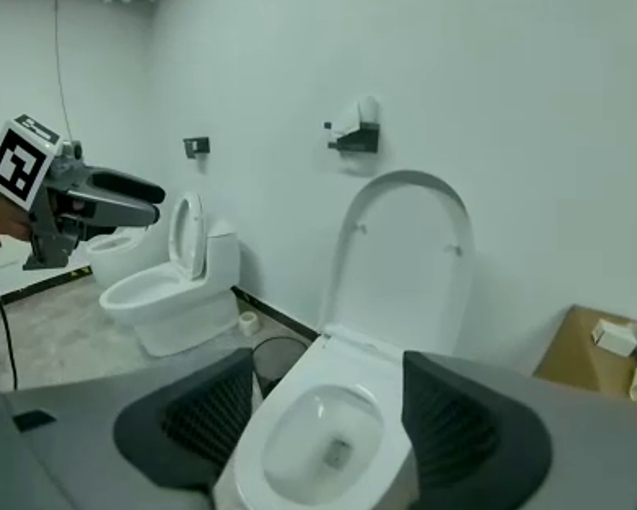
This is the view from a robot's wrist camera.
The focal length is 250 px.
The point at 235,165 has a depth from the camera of 1.303 m.
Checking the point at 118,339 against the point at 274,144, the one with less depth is the point at 274,144.
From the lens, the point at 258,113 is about 1.073 m away.
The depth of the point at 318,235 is 1.095 m.
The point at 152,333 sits 1.127 m from the camera.
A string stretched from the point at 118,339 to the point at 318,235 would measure 1.394 m.
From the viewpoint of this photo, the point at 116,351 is 1.173 m away.
